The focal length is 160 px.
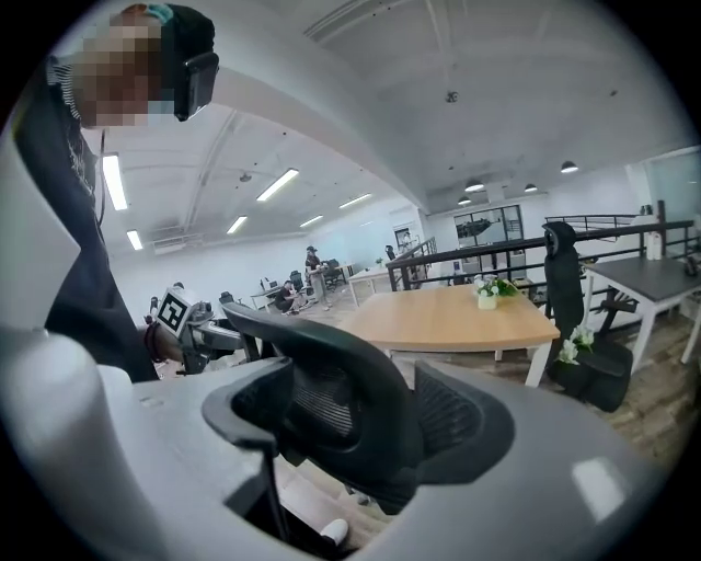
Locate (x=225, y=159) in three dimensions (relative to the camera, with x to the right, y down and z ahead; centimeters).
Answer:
(-237.6, -224.0, 220.5)

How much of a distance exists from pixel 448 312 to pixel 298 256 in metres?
6.42

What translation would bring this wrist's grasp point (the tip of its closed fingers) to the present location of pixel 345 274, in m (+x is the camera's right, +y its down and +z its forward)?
(-0.271, -0.252, 6.278)

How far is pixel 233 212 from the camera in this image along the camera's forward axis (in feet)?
14.49

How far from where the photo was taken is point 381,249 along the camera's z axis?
5.86 m

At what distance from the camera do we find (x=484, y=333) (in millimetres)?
589

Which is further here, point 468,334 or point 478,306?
point 478,306

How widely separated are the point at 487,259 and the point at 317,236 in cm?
828.0

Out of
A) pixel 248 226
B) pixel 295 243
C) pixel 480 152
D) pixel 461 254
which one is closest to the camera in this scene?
pixel 461 254

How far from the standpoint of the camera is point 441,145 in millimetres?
3182

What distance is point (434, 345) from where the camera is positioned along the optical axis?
2.169ft

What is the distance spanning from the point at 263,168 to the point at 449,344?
435.7 centimetres

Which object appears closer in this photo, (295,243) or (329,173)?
(329,173)

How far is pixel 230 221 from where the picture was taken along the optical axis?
15.493 feet

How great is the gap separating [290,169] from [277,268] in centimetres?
444.2

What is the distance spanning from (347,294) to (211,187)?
15.080ft

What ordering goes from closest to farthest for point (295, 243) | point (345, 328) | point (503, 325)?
point (503, 325) < point (345, 328) < point (295, 243)

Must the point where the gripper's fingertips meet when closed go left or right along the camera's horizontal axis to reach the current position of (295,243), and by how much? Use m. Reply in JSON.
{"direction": "left", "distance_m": 2.339}

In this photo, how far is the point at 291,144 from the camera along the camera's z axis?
8.440 feet

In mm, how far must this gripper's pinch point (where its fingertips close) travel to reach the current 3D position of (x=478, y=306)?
1037

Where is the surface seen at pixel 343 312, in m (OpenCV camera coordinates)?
(-0.202, 0.720, 3.522)

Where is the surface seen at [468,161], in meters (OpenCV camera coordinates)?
(3.650, -3.734, 3.923)

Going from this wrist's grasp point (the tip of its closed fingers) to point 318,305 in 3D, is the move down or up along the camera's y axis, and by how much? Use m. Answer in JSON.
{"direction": "down", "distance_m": 0.680}

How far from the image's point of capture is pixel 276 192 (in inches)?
169.12

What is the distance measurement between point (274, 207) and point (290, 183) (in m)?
1.53

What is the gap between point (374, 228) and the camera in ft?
19.03

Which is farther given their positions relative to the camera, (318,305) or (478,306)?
(318,305)
